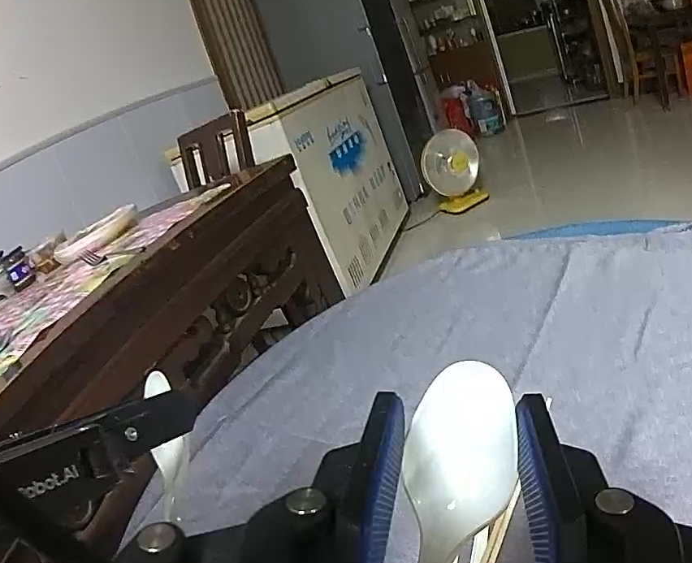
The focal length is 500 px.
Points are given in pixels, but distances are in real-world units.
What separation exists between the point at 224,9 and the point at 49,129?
141.2cm

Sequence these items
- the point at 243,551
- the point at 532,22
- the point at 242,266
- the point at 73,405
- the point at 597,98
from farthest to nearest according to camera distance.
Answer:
the point at 532,22 > the point at 597,98 > the point at 242,266 > the point at 73,405 > the point at 243,551

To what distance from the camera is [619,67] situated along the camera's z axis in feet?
11.672

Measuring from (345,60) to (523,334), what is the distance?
2.561m

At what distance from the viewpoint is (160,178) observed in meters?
1.974

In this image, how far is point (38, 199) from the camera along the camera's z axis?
56.65 inches

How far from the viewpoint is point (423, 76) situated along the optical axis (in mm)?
3502

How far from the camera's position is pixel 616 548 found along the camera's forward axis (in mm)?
62

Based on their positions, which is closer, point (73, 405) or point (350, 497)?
point (350, 497)

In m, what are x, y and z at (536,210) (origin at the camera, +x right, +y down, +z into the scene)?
(0.920, -0.352, 2.292)

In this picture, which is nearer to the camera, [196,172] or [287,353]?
[287,353]

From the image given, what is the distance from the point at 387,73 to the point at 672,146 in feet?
5.735

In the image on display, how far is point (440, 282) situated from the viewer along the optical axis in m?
0.698

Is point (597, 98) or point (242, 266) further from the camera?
point (597, 98)

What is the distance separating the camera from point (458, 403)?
12.3 centimetres

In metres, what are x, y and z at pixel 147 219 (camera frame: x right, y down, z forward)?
(-0.404, -0.120, 0.946)

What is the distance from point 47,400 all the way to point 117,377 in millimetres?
106

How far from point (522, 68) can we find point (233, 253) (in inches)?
192.50

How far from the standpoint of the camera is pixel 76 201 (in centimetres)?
158.1

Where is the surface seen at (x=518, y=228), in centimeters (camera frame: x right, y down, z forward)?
(78.5, -24.4, 218.3)

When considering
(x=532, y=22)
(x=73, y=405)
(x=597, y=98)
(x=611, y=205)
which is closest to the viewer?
(x=73, y=405)

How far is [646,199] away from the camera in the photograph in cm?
194.6

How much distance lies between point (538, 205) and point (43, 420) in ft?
7.698
